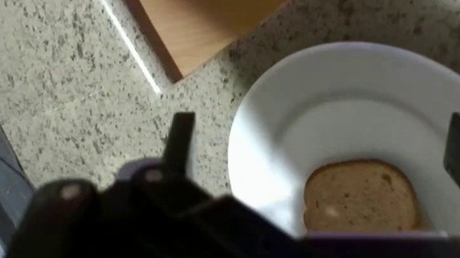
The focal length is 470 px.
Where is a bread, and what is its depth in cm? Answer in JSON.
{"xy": [360, 194], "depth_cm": 33.1}
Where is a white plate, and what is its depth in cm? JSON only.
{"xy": [354, 101], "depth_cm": 33.0}
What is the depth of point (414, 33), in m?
0.31
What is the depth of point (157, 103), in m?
0.44
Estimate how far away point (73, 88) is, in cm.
49.6
